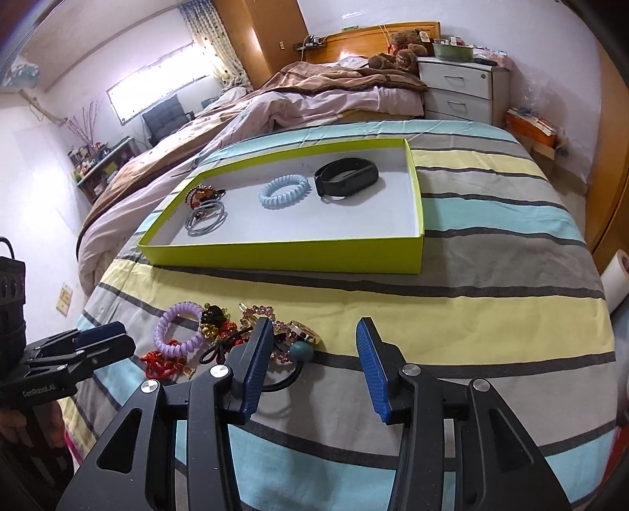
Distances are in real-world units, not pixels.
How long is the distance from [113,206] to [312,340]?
2.909ft

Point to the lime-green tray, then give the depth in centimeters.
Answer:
(283, 258), 16.6 centimeters

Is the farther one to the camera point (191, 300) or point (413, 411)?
point (191, 300)

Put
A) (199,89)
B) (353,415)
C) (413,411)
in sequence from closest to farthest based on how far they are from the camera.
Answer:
(413,411) → (353,415) → (199,89)

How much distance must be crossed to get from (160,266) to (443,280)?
275 millimetres

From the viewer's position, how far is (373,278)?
0.157 metres

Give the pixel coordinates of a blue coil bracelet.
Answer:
[284,191]

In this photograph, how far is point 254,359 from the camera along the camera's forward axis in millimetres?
86

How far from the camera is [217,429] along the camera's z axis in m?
0.051

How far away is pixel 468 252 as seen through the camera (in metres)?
0.147

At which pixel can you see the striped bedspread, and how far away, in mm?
(491, 311), 116 mm

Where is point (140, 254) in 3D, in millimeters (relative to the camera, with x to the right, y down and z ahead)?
(-231, -12, 264)

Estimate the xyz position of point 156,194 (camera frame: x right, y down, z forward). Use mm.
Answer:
(-467, -208, 595)

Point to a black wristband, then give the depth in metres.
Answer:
(348, 177), 0.206 metres

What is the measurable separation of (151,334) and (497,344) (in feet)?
0.857

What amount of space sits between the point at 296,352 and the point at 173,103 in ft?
9.589

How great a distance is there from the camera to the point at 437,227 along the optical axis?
6.68 inches

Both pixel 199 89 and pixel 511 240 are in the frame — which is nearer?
pixel 511 240

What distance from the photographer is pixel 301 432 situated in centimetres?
10.5

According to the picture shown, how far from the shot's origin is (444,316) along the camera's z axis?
0.127m

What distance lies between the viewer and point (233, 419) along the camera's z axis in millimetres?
63
